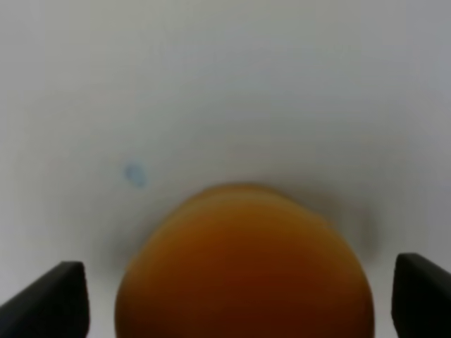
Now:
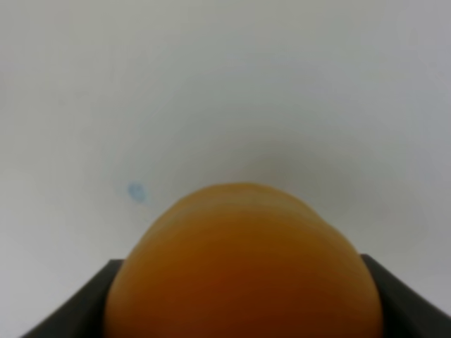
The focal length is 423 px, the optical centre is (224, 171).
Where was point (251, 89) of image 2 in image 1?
[283, 43]
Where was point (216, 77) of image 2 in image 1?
[237, 27]
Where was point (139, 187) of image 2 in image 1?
[138, 170]
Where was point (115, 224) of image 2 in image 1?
[109, 216]
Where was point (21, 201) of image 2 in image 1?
out of view
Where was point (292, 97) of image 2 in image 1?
[335, 54]
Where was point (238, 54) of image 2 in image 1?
out of view
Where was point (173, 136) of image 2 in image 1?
[180, 105]
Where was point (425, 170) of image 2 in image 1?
out of view
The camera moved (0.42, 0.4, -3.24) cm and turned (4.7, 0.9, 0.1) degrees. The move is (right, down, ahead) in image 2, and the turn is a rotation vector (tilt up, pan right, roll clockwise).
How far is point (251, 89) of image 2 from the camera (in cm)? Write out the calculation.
Same point in image 1: (283, 43)
Lens distortion: small
Without the rotation = (283, 43) rotated by (-4.7, -0.9, -0.1) degrees = (275, 80)
Shift in x = 275 - 251 = 24 px
Pixels from centre = 275 - 224 = 51 px
Depth = (focal length × move right - pixels from centre × move ahead) / shift = (423 × 0.42 - 51 × (-3.24)) / 24 = (177.66 - (-165.24)) / 24 = 342.9 / 24 = 14.3 cm
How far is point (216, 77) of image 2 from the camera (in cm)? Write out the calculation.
Same point in image 1: (237, 27)
Lens distortion: small
Without the rotation = (237, 27) rotated by (-4.7, -0.9, -0.1) degrees = (230, 65)
Shift in x = 230 - 216 = 14 px
Pixels from centre = 230 - 224 = 6 px
Depth = (focal length × move right - pixels from centre × move ahead) / shift = (423 × 0.42 - 6 × (-3.24)) / 14 = (177.66 - (-19.44)) / 14 = 197.1 / 14 = 14.1 cm
